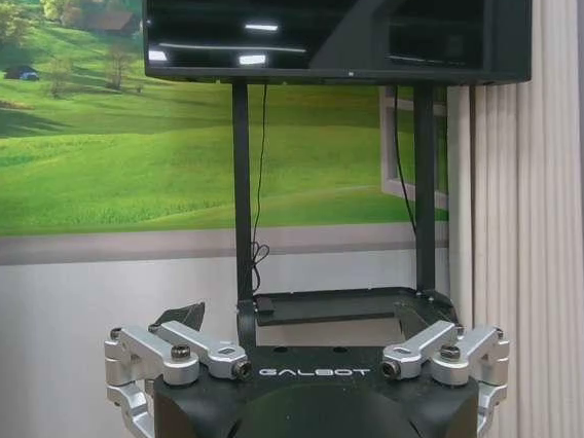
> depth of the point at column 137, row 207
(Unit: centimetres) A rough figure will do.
117 centimetres
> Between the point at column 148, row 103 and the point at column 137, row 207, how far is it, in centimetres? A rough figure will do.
30 centimetres
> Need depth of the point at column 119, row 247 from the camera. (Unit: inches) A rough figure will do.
46 inches
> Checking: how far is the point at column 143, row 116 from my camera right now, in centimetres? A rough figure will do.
116 centimetres
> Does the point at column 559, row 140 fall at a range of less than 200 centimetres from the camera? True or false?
true
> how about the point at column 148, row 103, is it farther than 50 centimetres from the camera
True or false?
true
